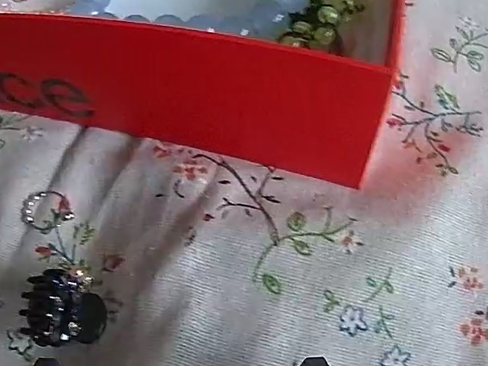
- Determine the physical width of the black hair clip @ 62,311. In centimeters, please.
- The width across the black hair clip @ 62,311 works out to 2.6 centimeters.
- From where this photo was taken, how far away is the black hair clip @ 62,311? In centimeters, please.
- From the lens, the black hair clip @ 62,311 is about 14.4 centimeters away.
